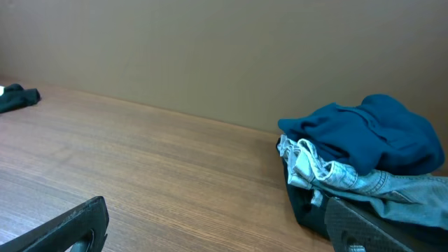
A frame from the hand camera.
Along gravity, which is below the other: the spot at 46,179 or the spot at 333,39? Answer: the spot at 46,179
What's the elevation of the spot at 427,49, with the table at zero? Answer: 26.0 cm
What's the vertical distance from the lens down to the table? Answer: 26.5 cm
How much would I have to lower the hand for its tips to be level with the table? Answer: 19.4 cm
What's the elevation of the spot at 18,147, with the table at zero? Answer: 0.0 cm
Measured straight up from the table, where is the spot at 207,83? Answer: 10.7 cm
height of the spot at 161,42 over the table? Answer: 19.4 cm
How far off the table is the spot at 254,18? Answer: 27.9 cm
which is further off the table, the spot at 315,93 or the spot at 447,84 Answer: the spot at 447,84
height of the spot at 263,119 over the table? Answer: 3.3 cm
